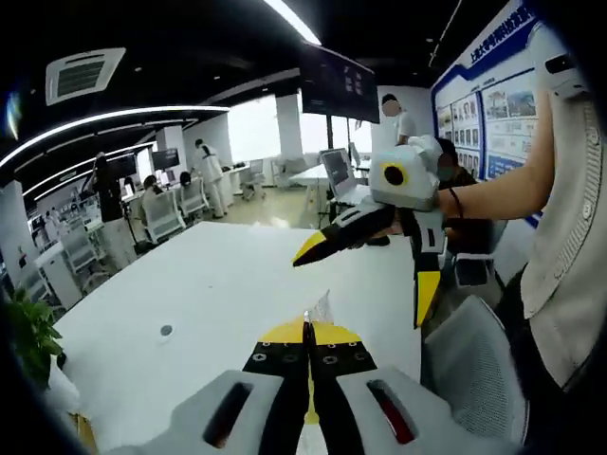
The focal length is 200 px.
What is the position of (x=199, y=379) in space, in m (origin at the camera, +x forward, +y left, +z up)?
(0.278, 0.221, -0.312)

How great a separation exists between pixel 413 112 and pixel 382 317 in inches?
187.36

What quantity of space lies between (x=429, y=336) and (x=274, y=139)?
5379 millimetres

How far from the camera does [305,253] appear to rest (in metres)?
0.219

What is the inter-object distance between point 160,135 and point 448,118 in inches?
302.99

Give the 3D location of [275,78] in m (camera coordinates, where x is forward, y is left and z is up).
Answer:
(3.387, 0.682, 3.189)

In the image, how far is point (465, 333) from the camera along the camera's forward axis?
0.234 meters

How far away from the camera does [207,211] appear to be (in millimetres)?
3832

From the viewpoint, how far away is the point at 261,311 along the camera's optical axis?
0.477 meters

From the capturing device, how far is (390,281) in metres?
0.540

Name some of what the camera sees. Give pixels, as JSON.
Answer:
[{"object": "chair", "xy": [469, 365]}]

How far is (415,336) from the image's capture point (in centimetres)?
35.0

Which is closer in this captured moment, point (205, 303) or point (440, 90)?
point (205, 303)

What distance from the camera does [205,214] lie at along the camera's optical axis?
12.404 ft

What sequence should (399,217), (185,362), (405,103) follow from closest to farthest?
(399,217)
(185,362)
(405,103)

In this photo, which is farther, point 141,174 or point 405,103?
point 141,174

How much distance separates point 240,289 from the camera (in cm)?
56.1

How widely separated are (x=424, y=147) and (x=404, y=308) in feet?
1.323
